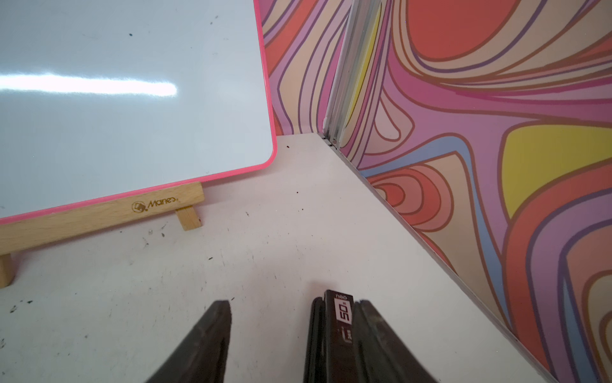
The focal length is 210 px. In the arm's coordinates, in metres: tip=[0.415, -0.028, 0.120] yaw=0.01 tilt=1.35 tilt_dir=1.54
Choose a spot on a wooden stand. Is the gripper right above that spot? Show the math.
Wooden stand: at (86, 217)
Going straight down, the gripper lands at: (276, 379)
Error right in the picture ≈ -0.162 m
Error up in the picture ≈ 0.077 m
Picture right, in the arm's axes = (cos(yaw), sin(yaw)) = (cos(0.01), sin(0.01)) = (1.000, 0.010)
Picture up, in the arm's axes = (-sin(yaw), cos(yaw)) = (-0.010, 1.000)
Move = error right × picture right + error up × picture up = -0.162 × (1.000, 0.010) + 0.077 × (-0.010, 1.000) = (-0.163, 0.075) m
Target = tip + move = (0.415, -0.028) + (-0.163, 0.075) = (0.252, 0.047) m
Length of the move = √((-0.163)² + 0.075²) = 0.179 m
Lined up (within 0.02 m)? 0.179 ≥ 0.02, so no
